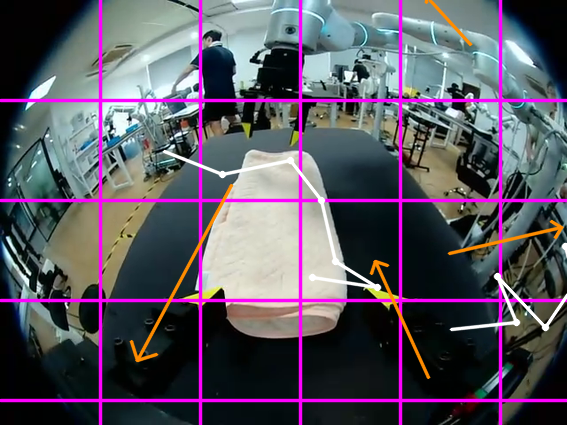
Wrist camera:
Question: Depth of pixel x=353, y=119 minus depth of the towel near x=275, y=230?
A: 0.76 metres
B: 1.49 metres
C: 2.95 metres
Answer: C

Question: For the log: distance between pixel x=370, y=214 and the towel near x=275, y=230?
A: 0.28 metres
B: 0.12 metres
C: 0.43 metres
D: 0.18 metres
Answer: D

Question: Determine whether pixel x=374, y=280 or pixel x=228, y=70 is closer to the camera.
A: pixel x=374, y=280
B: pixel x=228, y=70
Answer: A

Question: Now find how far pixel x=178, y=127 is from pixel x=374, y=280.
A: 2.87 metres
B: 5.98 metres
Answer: A

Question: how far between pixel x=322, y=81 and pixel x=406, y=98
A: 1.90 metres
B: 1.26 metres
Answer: A

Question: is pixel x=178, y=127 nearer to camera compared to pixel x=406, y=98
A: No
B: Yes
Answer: B

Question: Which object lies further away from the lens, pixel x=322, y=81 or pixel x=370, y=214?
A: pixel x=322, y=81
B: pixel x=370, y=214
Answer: A

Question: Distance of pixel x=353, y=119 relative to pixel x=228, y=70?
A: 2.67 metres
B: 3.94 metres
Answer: A

